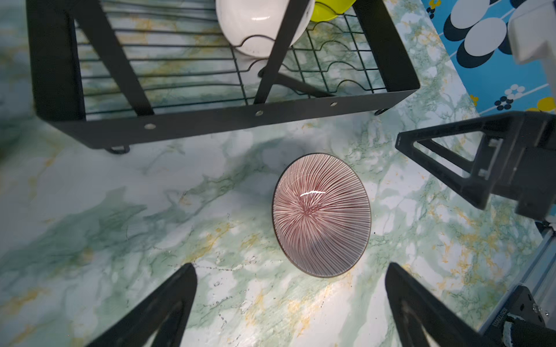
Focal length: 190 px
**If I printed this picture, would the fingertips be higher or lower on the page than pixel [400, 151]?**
Lower

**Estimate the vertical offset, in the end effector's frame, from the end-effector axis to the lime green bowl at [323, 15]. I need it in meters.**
0.152 meters up

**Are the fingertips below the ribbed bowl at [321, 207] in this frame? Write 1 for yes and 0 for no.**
1

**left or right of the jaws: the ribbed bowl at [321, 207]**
Right

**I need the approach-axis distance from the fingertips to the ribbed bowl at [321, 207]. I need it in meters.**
0.139 meters

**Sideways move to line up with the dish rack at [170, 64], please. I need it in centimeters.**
14.5 centimeters to the left

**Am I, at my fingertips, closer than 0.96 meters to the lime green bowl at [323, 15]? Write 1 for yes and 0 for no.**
1

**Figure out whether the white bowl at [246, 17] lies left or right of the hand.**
Left

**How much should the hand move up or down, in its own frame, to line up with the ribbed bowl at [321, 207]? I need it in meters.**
0.073 meters down

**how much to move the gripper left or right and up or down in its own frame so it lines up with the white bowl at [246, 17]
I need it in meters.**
0.055 meters to the left and 0.134 meters up

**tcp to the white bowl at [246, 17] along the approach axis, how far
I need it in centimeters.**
25.1 centimeters

